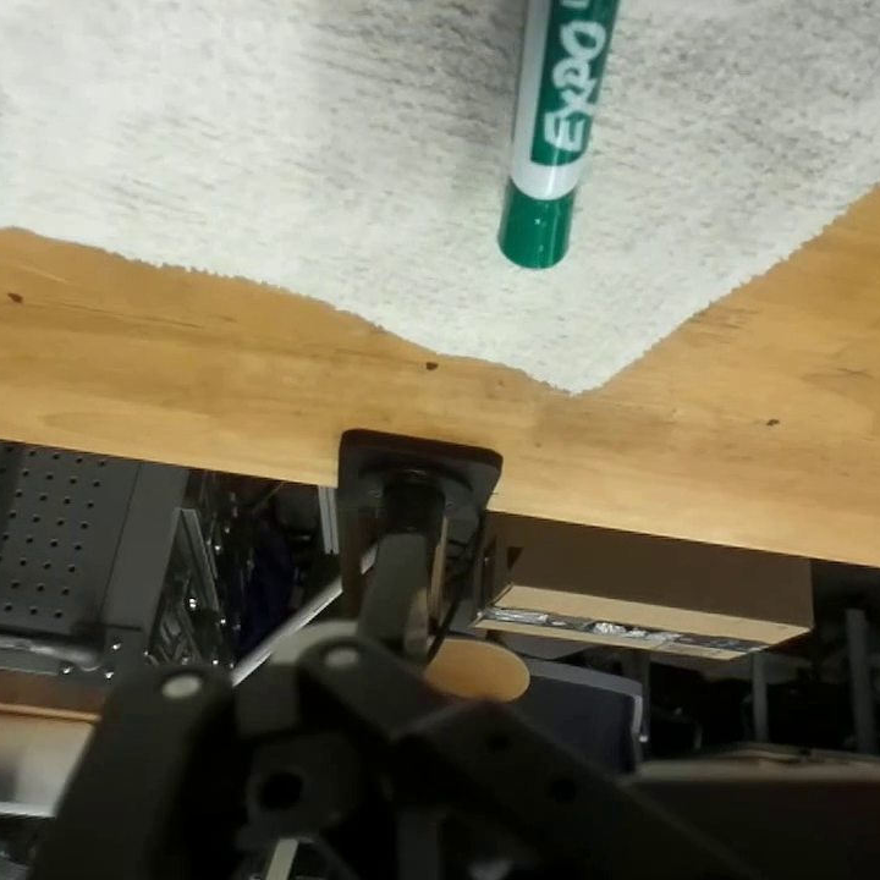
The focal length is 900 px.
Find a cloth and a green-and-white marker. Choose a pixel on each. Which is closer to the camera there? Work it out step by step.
Cloth: pixel (253, 138), depth ≈ 21.4 cm
Green-and-white marker: pixel (546, 130), depth ≈ 18.3 cm
Depths: 18.3 < 21.4
Answer: green-and-white marker
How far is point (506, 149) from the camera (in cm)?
20.9
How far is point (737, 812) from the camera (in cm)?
8.9
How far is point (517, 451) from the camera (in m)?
0.419
